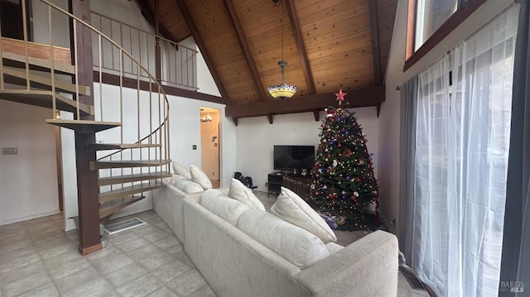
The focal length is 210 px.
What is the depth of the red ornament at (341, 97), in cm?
337.5
